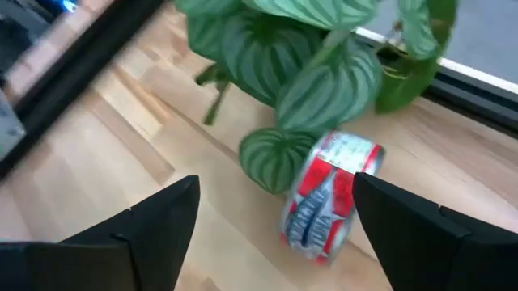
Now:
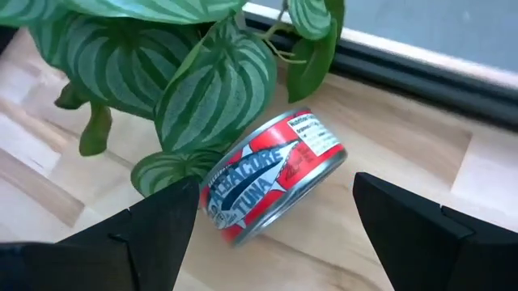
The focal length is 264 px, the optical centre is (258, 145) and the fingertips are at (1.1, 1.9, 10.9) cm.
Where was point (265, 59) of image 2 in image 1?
[373, 68]
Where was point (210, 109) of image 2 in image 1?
[320, 102]
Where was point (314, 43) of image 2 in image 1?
[412, 64]
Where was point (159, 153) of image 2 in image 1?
[270, 129]
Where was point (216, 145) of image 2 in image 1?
[317, 132]
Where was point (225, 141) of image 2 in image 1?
[326, 130]
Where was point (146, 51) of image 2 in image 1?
[276, 47]
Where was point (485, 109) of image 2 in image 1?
out of view
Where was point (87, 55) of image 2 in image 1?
[235, 42]
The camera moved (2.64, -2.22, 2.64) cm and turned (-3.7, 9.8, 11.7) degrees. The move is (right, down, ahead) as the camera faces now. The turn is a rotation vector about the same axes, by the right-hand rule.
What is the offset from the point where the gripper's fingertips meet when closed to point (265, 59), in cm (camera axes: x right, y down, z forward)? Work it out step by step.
Same point in image 1: (373, 68)
Lens distortion: small
Without the rotation = (373, 68) rotated by (3.7, -9.8, -11.7) degrees = (306, 37)
Disparity in x = 306 - 265 = 41 px
Pixels from centre = 306 - 258 = 48 px
Depth = (focal length · move right - pixels from centre · move ahead) / disparity = (264 · 2.64 - 48 · 2.64) / 41 = (696.96 - 126.72) / 41 = 570.24 / 41 = 13.9 cm
Right of the camera = (x - centre x) · depth / focal length = (265 - 258) · 13.9 / 264 = 0.4 cm
Down from the camera = (y - centre y) · depth / focal length = (59 - 145) · 13.9 / 264 = -4.5 cm
From the fingertips = (right, down, depth) - fingertips = (0.4, -4.5, 13.9) - (1.1, 1.9, 10.9) = (-0.7, -6.4, 3.0) cm
Would closing now pinch that exact spot? no
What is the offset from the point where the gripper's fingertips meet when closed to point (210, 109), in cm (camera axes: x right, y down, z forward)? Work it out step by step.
Same point in image 1: (320, 102)
Lens distortion: small
Without the rotation = (320, 102) rotated by (3.7, -9.8, -11.7) degrees = (263, 78)
Disparity in x = 263 - 210 = 53 px
Pixels from centre = 263 - 258 = 5 px
Depth = (focal length · move right - pixels from centre · move ahead) / disparity = (264 · 2.64 - 5 · 2.64) / 53 = (696.96 - 13.2) / 53 = 683.76 / 53 = 12.9 cm
Right of the camera = (x - centre x) · depth / focal length = (210 - 258) · 12.9 / 264 = -2.3 cm
Down from the camera = (y - centre y) · depth / focal length = (109 - 145) · 12.9 / 264 = -1.8 cm
From the fingertips = (right, down, depth) - fingertips = (-2.3, -1.8, 12.9) - (1.1, 1.9, 10.9) = (-3.4, -3.7, 2.0) cm
Would closing now pinch that exact spot? no
